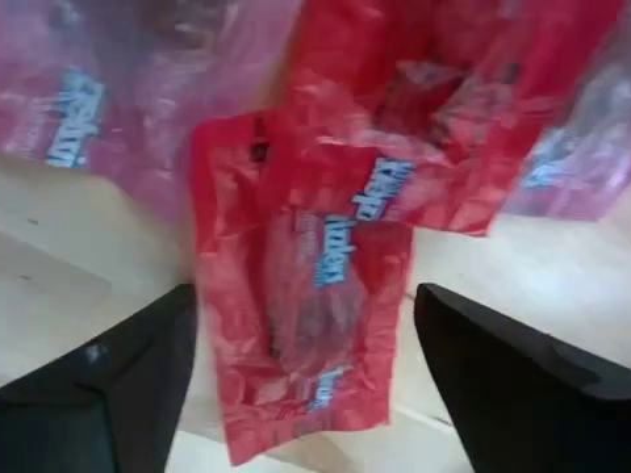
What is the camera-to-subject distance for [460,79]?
3.10 inches

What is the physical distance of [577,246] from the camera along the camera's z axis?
0.422ft

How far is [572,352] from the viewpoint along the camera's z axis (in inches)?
2.94

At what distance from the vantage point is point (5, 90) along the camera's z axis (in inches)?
2.67

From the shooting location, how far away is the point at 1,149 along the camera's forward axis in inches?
2.84

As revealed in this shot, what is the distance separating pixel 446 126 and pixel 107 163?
64 mm

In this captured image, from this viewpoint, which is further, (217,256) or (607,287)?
(607,287)

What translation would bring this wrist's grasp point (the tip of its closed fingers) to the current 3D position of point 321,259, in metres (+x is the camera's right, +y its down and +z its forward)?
(0.000, -0.013, -0.014)

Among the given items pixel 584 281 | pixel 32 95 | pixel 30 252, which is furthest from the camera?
pixel 584 281

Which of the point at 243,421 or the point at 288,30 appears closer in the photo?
the point at 288,30

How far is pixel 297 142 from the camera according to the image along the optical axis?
3.06 inches

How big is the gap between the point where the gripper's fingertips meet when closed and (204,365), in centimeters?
4.2

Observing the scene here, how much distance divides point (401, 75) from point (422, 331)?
0.060 meters

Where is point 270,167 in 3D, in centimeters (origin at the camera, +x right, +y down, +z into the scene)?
(-0.9, -1.3, 8.0)

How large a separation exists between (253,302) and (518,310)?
89mm

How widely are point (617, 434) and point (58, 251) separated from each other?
105 mm

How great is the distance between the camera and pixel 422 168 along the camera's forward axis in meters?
0.085

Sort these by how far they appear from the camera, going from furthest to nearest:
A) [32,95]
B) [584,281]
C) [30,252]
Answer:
[584,281], [30,252], [32,95]

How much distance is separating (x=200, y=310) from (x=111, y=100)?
57 mm

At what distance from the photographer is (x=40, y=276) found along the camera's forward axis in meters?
0.095

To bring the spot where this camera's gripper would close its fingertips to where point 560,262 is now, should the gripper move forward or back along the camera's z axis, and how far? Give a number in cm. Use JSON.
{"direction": "forward", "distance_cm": 2.1}

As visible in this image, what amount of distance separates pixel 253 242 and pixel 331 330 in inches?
1.30

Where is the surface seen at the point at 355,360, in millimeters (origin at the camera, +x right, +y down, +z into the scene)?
(10, 33, 115)

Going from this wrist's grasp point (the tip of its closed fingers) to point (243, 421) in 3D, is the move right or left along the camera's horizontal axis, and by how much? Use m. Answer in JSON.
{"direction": "left", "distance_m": 0.020}

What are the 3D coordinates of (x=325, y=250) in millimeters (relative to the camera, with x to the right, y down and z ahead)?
(2, 3, 95)

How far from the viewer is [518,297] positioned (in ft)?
0.447

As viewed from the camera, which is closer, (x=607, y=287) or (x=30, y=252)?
(x=30, y=252)
